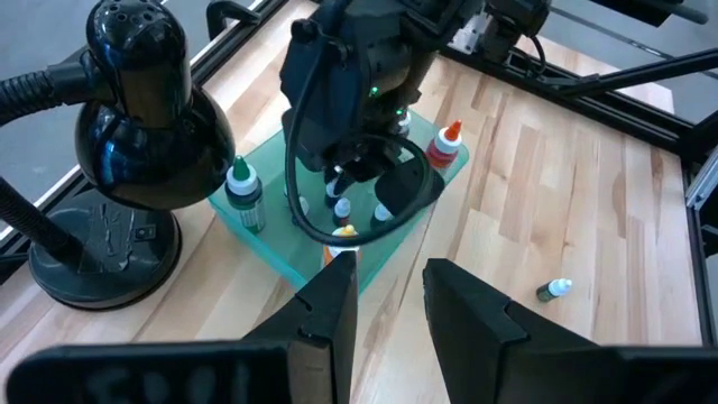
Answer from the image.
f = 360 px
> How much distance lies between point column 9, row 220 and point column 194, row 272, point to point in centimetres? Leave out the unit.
15
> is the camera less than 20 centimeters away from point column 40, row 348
No
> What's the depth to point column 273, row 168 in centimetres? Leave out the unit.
45
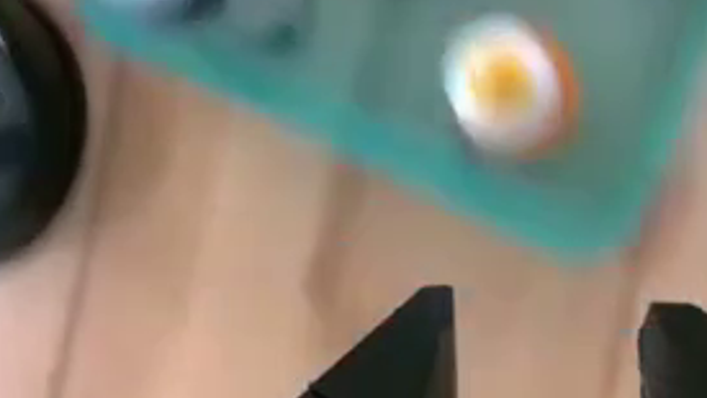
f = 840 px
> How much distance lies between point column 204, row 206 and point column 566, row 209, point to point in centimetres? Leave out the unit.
14
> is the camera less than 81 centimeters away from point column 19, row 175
Yes
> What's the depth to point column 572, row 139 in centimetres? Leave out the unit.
29
